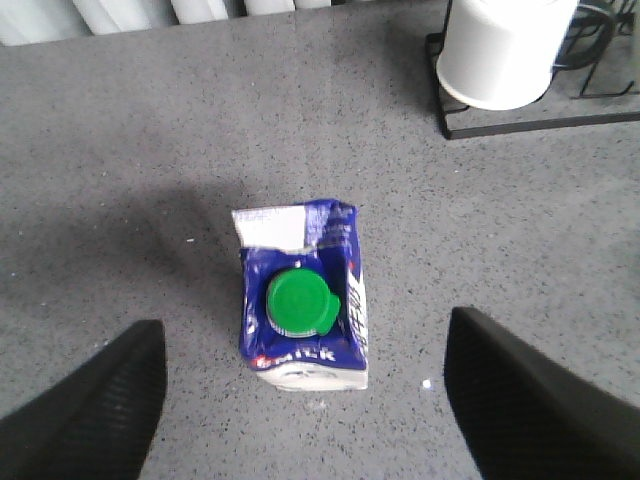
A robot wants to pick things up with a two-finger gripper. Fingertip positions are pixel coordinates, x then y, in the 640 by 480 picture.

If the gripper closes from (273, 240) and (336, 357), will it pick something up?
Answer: No

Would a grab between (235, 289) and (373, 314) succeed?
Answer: Yes

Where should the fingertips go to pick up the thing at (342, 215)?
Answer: [[231, 294], [379, 282]]

